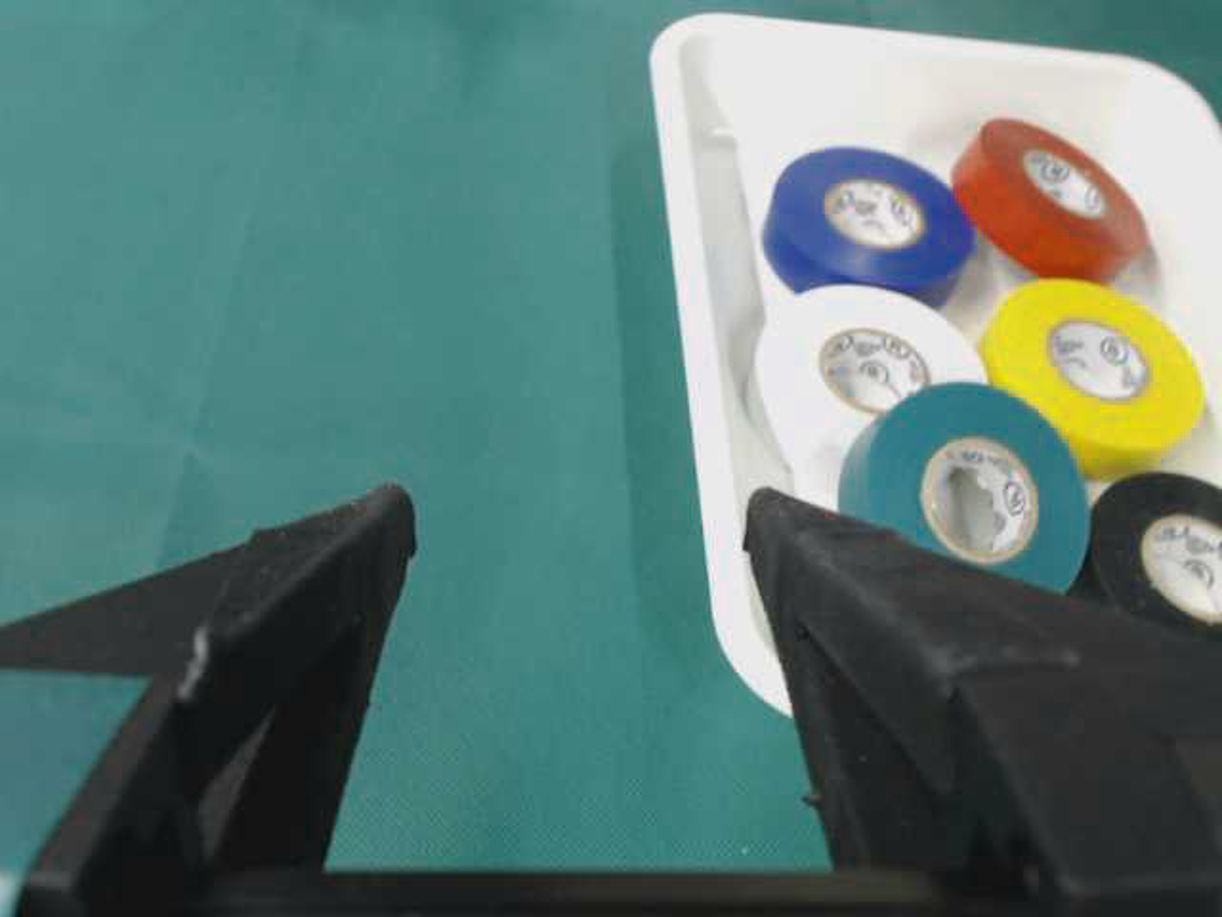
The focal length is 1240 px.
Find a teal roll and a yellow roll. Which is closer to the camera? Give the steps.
Teal roll: at (961, 469), depth: about 37.1 cm
Yellow roll: at (1075, 348), depth: about 42.6 cm
Depths: 37.1 < 42.6
Closer to the camera: teal roll
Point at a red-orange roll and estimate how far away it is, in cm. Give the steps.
Pixel: (1033, 191)
Opposite edges: (971, 145), (1125, 265)
Apparent size = sqrt((1125 - 971)^2 + (265 - 145)^2) = 195 px
Actual size: about 7.0 cm
Distance from the camera = focal length * actual size / apparent size = 1240 * 7.0 / 195 = 44.5 cm
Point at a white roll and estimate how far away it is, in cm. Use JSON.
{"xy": [850, 352], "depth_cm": 41.2}
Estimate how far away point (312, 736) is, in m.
0.125
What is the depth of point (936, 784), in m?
0.096
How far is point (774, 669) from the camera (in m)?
0.305
